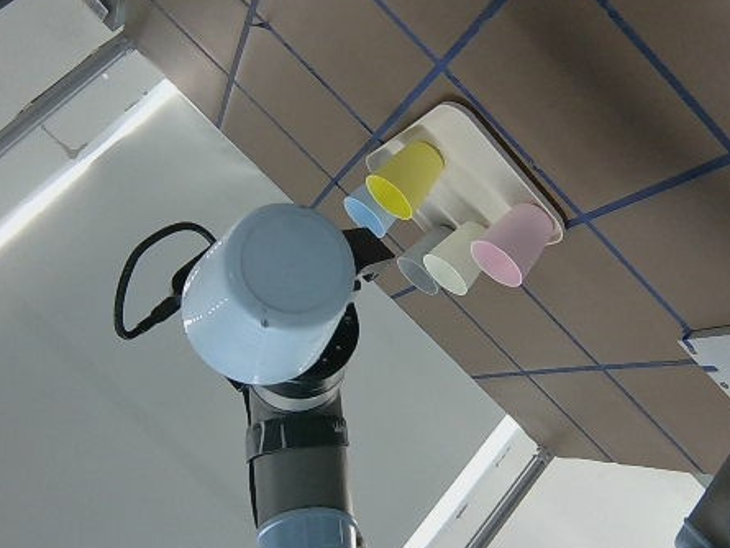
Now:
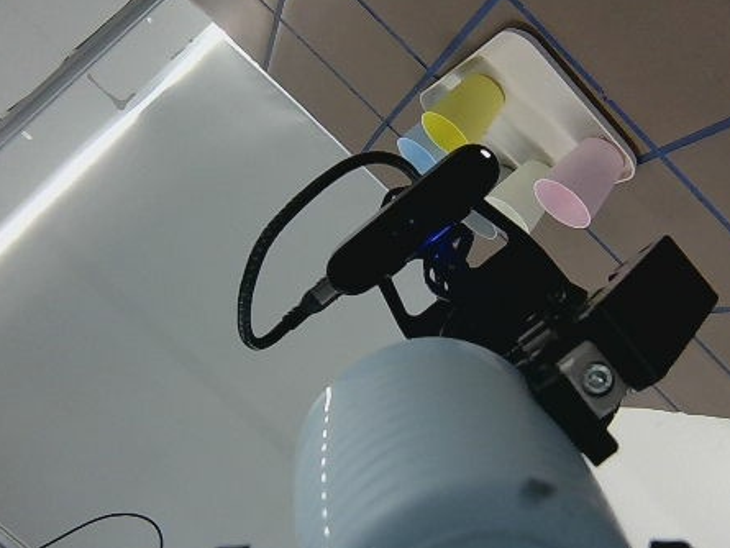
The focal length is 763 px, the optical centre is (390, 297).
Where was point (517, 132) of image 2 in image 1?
[456, 195]
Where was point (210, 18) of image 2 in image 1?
[165, 75]
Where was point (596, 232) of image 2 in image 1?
[530, 290]
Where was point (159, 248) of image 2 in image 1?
[108, 296]
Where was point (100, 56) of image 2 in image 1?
[56, 110]
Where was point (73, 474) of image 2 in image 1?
[10, 527]
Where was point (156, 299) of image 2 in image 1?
[103, 347]
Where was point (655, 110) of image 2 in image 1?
[579, 180]
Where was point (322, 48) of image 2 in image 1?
[273, 109]
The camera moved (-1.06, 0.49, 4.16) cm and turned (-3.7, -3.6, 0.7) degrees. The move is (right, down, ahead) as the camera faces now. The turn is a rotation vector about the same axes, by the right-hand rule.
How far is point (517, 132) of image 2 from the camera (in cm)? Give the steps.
In image 1: (456, 195)
Lens distortion: small
Without the rotation = (456, 195) rotated by (3.7, 3.6, -0.7) degrees = (504, 142)
Disparity in x = 504 - 517 = -13 px
Pixels from centre = 504 - 390 = 114 px
Depth = (focal length * move right - pixels from centre * move ahead) / disparity = (763 * (-1.06) - 114 * 4.16) / (-13) = (-808.78 - 474.24) / (-13) = -1283.02 / (-13) = 98.7 cm
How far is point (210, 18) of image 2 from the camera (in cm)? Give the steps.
In image 1: (165, 75)
Lens distortion: small
Without the rotation = (165, 75) rotated by (3.7, 3.6, -0.7) degrees = (209, 27)
Disparity in y = 27 - 18 = 9 px, too small to triangulate
Depth ~ 140.8 cm
